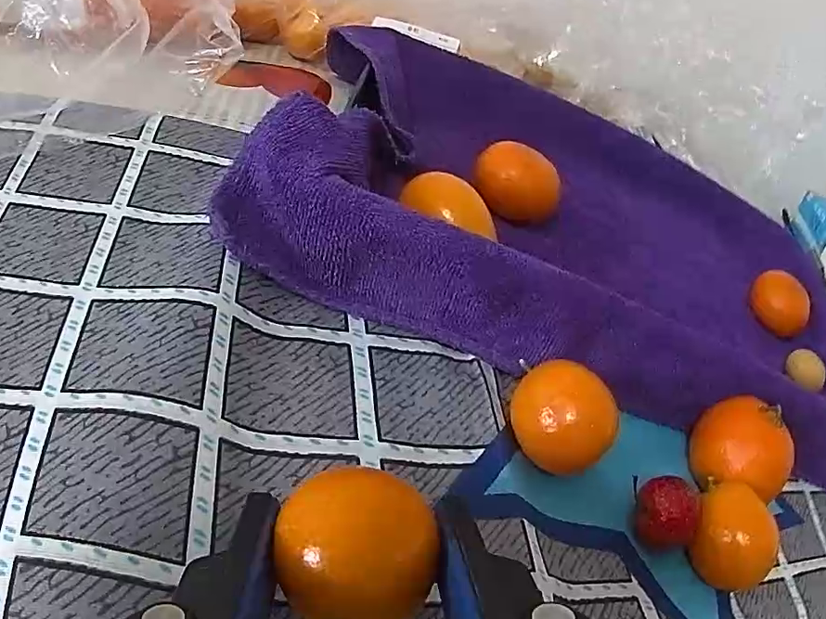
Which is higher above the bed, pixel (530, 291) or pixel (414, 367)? pixel (530, 291)
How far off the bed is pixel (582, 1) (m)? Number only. 0.098
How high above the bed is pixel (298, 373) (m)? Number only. 0.000
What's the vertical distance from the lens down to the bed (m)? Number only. 0.117
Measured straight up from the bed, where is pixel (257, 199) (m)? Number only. 0.020
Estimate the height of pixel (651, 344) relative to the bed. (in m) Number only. 0.029
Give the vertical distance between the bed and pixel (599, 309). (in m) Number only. 0.032
